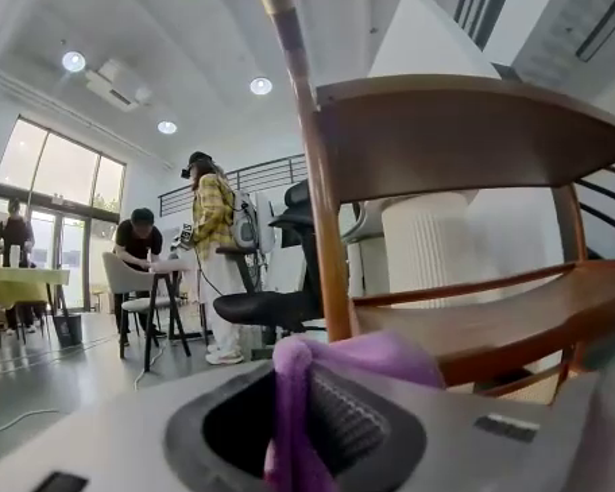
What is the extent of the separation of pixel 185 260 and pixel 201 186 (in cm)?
57.9

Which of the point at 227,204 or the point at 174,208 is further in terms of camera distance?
the point at 174,208

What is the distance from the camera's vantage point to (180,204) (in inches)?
206.08

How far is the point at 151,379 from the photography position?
2.518 feet

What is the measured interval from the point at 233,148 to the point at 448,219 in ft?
19.305

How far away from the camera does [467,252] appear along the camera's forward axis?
51.5 centimetres

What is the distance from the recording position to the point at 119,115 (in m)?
3.492

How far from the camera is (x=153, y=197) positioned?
5.112 m

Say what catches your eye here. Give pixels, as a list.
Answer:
- cloth (306, 460)

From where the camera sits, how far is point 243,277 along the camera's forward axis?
1090 millimetres

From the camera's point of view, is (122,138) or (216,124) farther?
(216,124)

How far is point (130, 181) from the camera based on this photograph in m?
4.369

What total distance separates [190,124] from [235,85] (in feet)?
6.046

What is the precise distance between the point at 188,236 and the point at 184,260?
0.370m

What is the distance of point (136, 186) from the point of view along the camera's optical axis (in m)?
4.580

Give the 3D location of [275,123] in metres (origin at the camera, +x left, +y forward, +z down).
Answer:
(0.799, 5.085, -3.348)

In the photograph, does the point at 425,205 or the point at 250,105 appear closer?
the point at 425,205

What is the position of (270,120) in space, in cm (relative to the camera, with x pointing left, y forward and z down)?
(95.1, 510.5, -346.2)
